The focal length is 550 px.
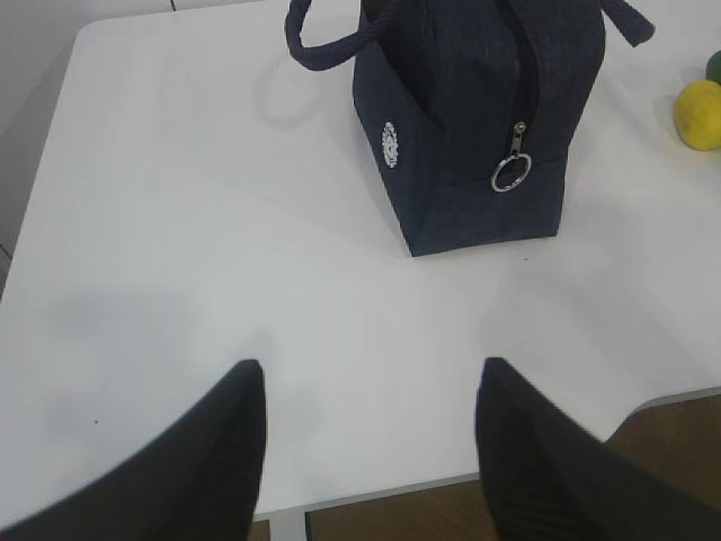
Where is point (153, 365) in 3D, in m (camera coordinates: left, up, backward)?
(0.153, -0.084, -0.413)

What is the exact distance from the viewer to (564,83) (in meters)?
0.342

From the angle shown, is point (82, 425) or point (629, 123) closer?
point (82, 425)

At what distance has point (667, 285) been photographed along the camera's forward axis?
436 millimetres

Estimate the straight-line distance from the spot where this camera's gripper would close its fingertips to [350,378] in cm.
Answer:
28.6

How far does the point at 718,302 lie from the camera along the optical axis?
1.398ft

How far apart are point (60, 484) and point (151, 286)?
15.3 centimetres

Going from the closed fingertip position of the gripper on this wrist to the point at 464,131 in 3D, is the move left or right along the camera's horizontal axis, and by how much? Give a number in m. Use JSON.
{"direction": "right", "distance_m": 0.065}

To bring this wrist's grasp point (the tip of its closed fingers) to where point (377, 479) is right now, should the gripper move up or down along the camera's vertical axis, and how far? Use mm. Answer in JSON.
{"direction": "down", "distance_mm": 115}

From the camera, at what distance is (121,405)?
1.298ft

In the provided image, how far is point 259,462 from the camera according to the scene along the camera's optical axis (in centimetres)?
11.5

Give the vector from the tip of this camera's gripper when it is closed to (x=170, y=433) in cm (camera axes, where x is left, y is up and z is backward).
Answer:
(3.2, 0.3, 3.3)

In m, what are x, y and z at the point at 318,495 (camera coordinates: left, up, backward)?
(0.027, -0.155, -0.356)

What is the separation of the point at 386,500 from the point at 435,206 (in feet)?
0.667

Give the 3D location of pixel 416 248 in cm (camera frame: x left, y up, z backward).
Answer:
(-4.5, 0.3, -45.0)

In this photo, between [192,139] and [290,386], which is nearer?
[290,386]

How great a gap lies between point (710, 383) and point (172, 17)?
2.198ft

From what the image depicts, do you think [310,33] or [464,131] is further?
[310,33]

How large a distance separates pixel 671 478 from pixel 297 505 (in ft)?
0.779

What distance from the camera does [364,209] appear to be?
1.618ft

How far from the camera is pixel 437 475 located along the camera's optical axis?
0.360 metres

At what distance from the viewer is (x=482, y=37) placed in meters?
0.329

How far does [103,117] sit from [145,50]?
0.383 ft

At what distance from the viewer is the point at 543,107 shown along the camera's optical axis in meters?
0.353

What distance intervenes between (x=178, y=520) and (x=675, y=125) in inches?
23.33
